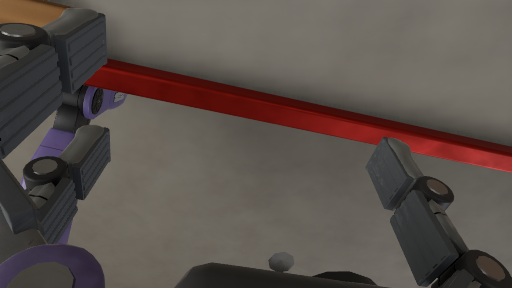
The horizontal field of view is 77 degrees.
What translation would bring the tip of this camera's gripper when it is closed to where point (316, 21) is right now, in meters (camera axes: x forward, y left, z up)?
(0.186, -0.067, 0.120)

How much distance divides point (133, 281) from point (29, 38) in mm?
2326

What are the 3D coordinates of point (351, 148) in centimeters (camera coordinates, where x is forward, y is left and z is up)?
(142.8, -42.3, -2.0)

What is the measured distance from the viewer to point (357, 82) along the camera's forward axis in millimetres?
382

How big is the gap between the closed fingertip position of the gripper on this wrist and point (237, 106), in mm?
223

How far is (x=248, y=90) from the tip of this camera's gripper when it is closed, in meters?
0.233

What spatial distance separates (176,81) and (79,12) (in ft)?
0.807

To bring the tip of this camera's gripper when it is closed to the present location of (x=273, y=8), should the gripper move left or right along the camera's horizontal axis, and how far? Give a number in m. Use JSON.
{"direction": "right", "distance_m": 0.022}

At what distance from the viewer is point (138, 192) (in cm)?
160.2

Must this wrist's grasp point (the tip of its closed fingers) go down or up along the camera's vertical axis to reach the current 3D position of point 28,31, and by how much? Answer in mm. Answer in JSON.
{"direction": "up", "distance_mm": 24}

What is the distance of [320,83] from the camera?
38.3 cm

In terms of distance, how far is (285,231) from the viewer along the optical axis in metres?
1.779

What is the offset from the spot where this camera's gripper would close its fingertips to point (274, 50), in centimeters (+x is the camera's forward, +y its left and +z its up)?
(20.5, -2.4, 9.5)

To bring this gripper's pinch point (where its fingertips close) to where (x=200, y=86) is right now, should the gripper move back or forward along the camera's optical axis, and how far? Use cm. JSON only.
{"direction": "forward", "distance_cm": 20.8}

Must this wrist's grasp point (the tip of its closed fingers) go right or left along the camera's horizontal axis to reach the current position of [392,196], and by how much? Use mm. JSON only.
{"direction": "right", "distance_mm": 63}

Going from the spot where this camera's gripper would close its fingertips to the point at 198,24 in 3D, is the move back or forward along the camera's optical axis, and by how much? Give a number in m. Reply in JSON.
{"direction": "forward", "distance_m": 0.189}

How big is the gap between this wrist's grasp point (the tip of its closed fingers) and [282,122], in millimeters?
236

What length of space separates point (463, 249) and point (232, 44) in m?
0.301

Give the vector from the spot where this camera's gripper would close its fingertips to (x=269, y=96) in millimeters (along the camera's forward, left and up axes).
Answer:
(228, -20, 47)

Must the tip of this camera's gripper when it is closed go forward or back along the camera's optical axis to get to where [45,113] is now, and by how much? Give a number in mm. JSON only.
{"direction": "back", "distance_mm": 58}
